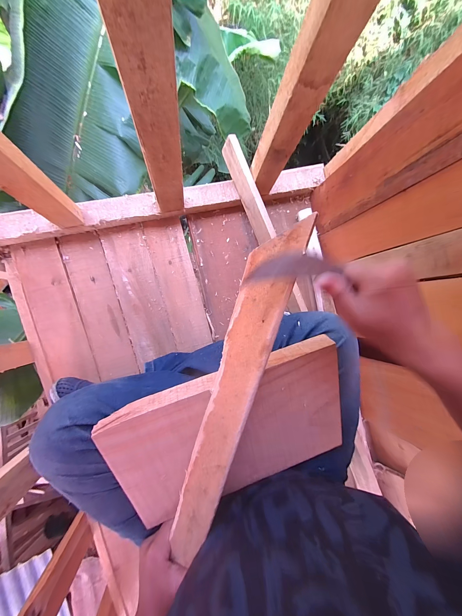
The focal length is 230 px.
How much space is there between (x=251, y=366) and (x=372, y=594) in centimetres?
20.0

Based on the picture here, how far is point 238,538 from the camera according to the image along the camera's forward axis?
10.44 inches

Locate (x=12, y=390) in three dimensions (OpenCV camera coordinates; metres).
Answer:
(-0.785, 0.297, 0.829)

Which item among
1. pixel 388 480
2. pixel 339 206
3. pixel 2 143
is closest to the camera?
pixel 2 143

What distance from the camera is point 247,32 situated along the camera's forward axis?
5.027 ft

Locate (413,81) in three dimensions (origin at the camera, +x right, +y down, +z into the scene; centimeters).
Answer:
(26.8, -33.1, 33.9)

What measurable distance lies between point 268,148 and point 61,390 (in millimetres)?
559

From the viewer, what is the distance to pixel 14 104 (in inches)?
31.55

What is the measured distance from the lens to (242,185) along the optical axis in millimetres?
497

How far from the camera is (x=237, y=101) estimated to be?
51.41 inches

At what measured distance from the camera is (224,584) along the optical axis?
0.731 feet

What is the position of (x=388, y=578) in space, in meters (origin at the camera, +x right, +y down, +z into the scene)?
(0.131, 0.225, 0.193)

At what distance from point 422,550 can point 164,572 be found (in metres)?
0.307

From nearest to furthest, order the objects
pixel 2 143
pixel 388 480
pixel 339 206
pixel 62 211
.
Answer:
pixel 2 143
pixel 62 211
pixel 339 206
pixel 388 480

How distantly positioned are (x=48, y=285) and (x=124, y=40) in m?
0.459

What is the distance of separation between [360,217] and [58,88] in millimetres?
1161

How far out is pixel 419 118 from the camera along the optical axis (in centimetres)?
31.5

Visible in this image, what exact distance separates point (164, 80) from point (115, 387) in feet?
1.288

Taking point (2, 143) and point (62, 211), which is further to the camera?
point (62, 211)

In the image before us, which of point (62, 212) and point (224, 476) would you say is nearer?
point (224, 476)

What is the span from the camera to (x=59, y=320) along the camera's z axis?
496 mm

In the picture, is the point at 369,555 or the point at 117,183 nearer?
the point at 369,555

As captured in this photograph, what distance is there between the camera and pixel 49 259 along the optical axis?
0.490 metres
